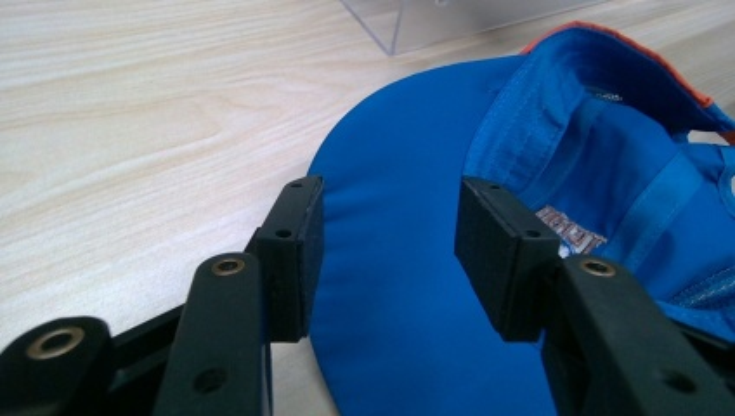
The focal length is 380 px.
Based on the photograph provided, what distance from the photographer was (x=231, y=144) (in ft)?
0.558

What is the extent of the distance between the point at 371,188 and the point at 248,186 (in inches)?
2.24

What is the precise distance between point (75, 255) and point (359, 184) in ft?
0.344

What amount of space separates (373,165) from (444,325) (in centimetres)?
6.4

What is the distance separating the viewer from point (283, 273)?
79 millimetres

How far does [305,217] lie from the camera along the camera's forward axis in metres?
0.088

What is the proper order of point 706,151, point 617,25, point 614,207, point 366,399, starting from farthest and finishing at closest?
point 617,25
point 706,151
point 614,207
point 366,399

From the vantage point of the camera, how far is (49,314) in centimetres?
12.2

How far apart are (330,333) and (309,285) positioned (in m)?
0.048

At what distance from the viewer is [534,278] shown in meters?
0.076

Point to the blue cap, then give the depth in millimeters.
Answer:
(430, 155), 147 millimeters

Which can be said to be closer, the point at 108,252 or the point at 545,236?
the point at 545,236

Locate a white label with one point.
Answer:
(565,227)

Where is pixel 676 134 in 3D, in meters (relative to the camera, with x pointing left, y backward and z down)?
(-0.165, -0.199, -0.040)

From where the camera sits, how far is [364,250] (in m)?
0.136

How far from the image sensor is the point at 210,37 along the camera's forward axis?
0.206m

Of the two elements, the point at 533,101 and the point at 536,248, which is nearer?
the point at 536,248

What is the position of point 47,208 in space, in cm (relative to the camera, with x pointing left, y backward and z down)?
(12.1, -14.1, 0.0)

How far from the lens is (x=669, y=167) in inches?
5.86
